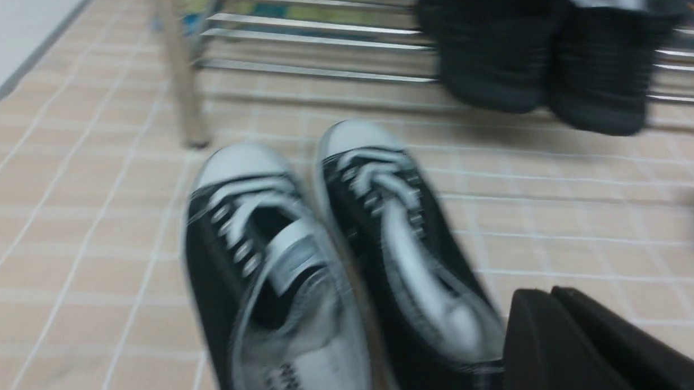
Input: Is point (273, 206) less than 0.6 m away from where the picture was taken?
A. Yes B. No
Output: A
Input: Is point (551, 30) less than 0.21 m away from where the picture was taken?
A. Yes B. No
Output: B
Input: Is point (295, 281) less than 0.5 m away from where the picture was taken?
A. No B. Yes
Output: B
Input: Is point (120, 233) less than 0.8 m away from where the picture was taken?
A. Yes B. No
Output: A
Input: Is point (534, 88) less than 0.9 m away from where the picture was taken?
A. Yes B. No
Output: A
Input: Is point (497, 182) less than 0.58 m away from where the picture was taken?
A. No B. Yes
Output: B
